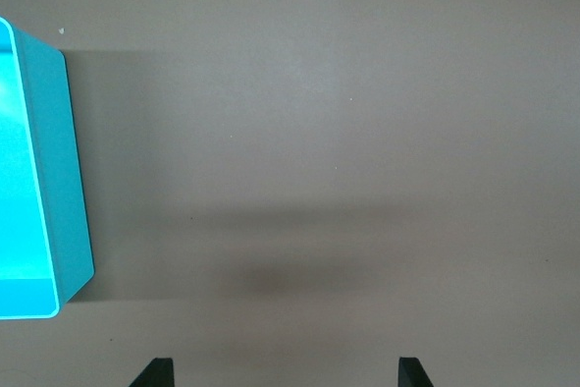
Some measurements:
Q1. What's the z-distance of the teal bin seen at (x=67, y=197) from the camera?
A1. 473 mm.

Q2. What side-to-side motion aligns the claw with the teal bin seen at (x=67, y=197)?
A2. 296 mm left.

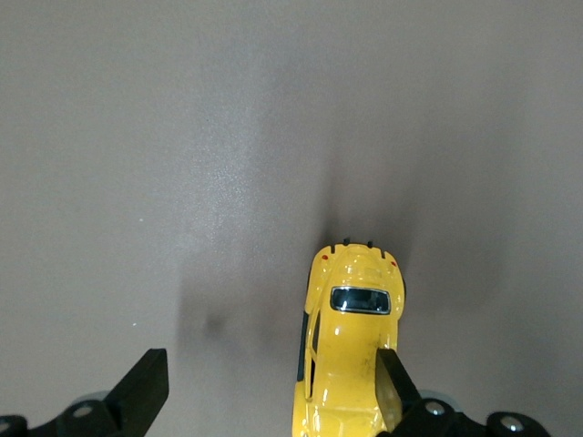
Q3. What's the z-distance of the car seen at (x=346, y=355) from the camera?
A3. 151 mm.

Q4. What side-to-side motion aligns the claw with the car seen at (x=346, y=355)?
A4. 33 mm right.

